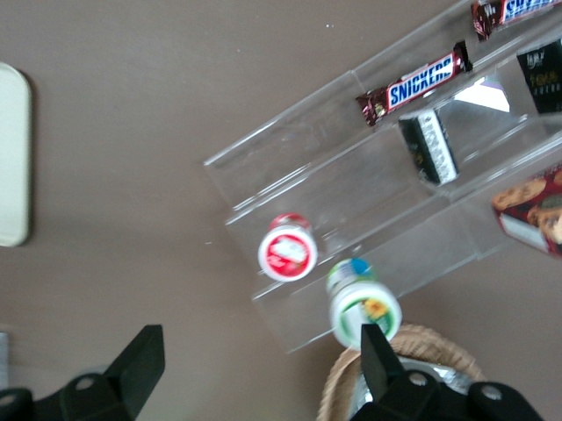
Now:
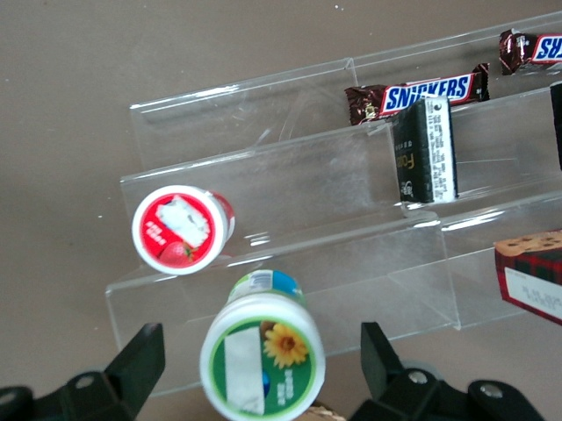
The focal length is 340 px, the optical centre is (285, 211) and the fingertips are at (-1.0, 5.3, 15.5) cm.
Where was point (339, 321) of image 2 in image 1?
[400, 276]
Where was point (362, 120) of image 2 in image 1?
[375, 119]
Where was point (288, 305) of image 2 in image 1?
[369, 287]
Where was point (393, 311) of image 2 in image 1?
[433, 260]
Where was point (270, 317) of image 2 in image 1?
[362, 298]
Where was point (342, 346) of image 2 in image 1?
[406, 290]
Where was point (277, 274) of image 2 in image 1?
[353, 261]
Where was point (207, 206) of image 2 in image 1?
[300, 236]
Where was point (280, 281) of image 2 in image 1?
[357, 267]
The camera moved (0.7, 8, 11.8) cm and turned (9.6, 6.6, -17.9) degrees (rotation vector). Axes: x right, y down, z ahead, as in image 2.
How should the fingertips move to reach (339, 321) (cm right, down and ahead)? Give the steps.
Same point in image 1: (400, 276)
Lens distortion: small
Corrected for the turn = (400, 276) rotated by (-9.6, -6.6, 17.9) degrees = (329, 362)
Parallax in y = 362 - 321 = 41 px
Pixels from centre = 362 - 211 = 151 px
Depth = (focal length * move down - pixels from centre * move ahead) / parallax = (340 * 8 - 151 * 11.8) / 41 = (2720 - 1781.8) / 41 = 938.2 / 41 = 22.9 cm
Right of the camera = (x - centre x) * depth / focal length = (339 - 285) * 22.9 / 340 = 3.6 cm
Down from the camera = (y - centre y) * depth / focal length = (321 - 211) * 22.9 / 340 = 7.4 cm
Offset = (right, down, depth) - fingertips = (3.6, 7.4, 22.9) - (-1.0, 5.3, 15.5) = (4.6, 2.1, 7.4) cm
Between the fingers? no
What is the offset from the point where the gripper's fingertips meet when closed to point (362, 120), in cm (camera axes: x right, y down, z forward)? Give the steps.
Same point in image 1: (375, 119)
Lens distortion: small
Corrected for the turn = (375, 119) rotated by (-9.6, -6.6, 17.9) degrees = (347, 203)
Parallax in y = 203 - 120 = 83 px
Pixels from centre = 203 - 211 = -8 px
Depth = (focal length * move down - pixels from centre * move ahead) / parallax = (340 * 8 - (-8) * 11.8) / 83 = (2720 - (-94.4)) / 83 = 2814.4 / 83 = 33.9 cm
Right of the camera = (x - centre x) * depth / focal length = (362 - 285) * 33.9 / 340 = 7.7 cm
Down from the camera = (y - centre y) * depth / focal length = (120 - 211) * 33.9 / 340 = -9.1 cm
Offset = (right, down, depth) - fingertips = (7.7, -9.1, 33.9) - (-1.0, 5.3, 15.5) = (8.7, -14.4, 18.4) cm
Between the fingers? no
